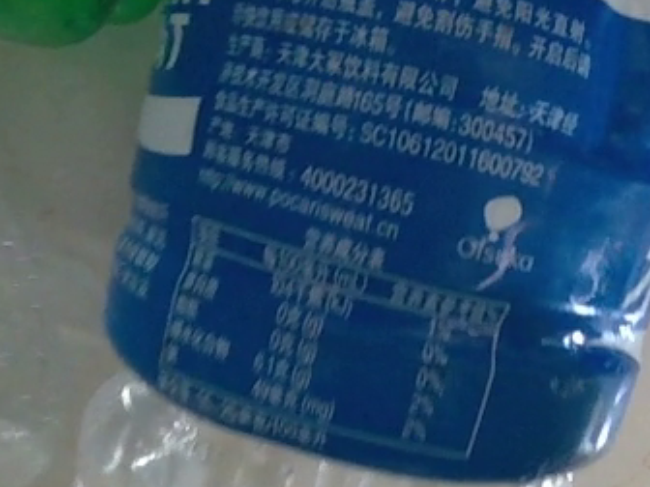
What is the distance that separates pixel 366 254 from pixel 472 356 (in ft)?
0.050

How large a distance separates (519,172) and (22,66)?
0.249 ft

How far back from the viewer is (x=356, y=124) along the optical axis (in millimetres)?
76

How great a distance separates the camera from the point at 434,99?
0.076m

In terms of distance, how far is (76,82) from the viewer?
4.56 inches

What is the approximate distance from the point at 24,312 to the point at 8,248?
0.010m

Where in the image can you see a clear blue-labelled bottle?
(409, 198)

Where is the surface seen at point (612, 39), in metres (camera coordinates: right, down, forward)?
(0.030, -0.021, 0.079)

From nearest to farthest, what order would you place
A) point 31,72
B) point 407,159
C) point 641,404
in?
point 407,159, point 31,72, point 641,404

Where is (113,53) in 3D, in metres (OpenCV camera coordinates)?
(-0.031, -0.028, 0.116)

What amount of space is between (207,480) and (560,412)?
0.065m

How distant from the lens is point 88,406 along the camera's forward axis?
123mm

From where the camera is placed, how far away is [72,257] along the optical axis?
0.120 m

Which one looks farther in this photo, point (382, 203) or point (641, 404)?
point (641, 404)

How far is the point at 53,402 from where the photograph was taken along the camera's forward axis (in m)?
0.123

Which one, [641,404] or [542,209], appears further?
[641,404]

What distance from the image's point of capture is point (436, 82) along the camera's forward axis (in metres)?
0.076

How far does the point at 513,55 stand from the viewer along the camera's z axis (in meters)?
0.076
